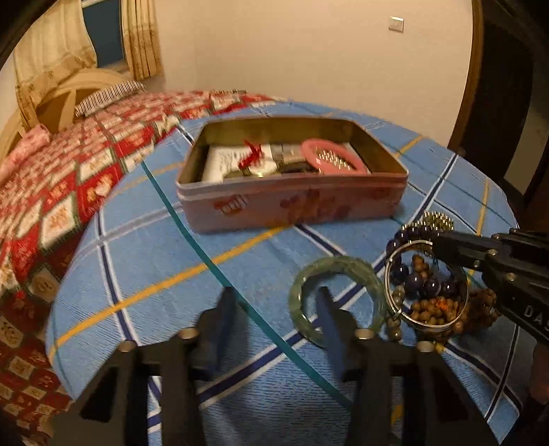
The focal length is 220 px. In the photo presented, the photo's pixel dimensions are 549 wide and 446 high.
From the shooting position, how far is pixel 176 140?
288 millimetres

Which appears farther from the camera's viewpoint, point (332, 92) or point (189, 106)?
point (332, 92)

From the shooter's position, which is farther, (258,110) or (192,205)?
(258,110)

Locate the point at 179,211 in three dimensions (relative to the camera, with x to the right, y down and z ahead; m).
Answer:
(-0.091, -0.012, 0.191)

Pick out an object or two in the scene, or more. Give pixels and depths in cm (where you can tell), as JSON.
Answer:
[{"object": "green jade bangle", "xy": [337, 296]}, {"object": "thin silver bangle", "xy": [424, 282]}, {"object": "pink tin", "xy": [293, 201], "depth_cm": 16.4}]

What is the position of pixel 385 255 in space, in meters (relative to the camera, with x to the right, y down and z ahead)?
(0.090, 0.025, 0.158)

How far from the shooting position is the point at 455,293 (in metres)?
0.10

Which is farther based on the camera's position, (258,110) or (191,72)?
(191,72)

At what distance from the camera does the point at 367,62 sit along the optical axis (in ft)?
3.01

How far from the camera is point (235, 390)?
3.39 inches

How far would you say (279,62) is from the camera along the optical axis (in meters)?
1.27

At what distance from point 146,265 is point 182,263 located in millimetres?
30

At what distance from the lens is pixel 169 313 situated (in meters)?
0.12

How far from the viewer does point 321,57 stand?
1.07 meters

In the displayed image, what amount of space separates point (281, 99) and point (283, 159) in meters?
0.40

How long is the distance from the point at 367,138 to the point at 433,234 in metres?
0.15

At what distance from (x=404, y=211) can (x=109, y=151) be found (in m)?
0.50

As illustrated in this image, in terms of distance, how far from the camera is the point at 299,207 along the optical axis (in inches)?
6.65
